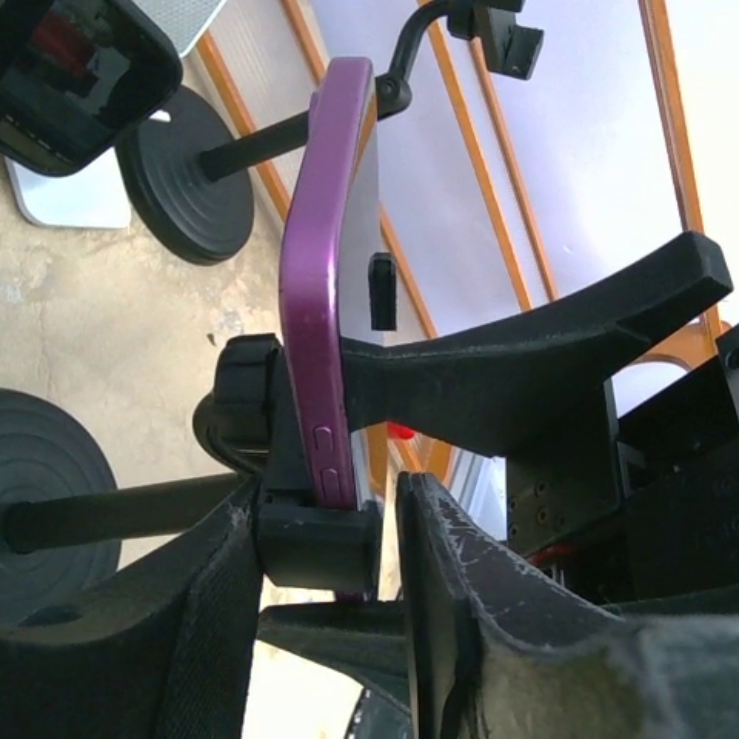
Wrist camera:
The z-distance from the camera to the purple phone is 0.082m.
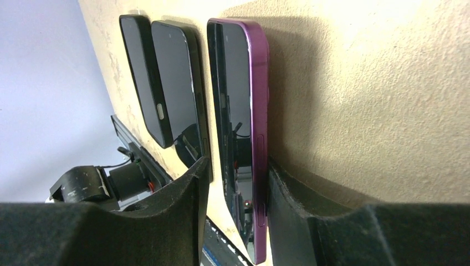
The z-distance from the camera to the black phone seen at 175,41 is 0.177m.
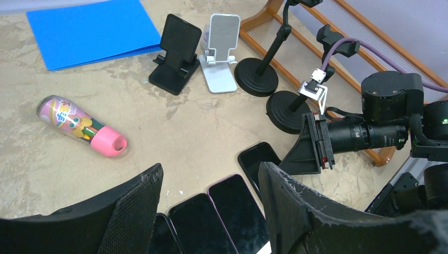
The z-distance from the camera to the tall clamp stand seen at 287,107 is 0.518m.
